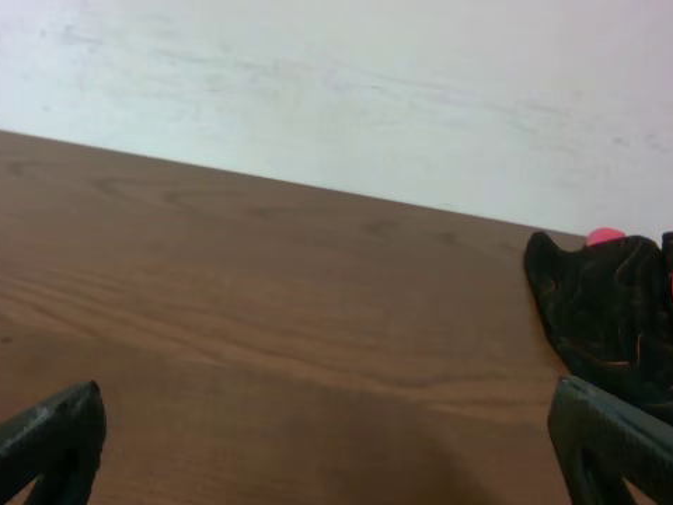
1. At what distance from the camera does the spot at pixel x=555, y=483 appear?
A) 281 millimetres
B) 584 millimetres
A)
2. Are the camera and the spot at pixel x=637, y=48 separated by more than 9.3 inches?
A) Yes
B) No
A)
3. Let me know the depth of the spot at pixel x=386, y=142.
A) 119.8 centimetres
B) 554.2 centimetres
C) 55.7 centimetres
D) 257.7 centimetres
C)
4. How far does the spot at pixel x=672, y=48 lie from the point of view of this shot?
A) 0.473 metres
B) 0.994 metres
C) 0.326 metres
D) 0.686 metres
A)
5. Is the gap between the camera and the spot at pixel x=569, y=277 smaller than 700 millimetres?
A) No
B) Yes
B)
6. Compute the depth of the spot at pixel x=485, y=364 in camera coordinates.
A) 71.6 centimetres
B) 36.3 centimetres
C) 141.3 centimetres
B)
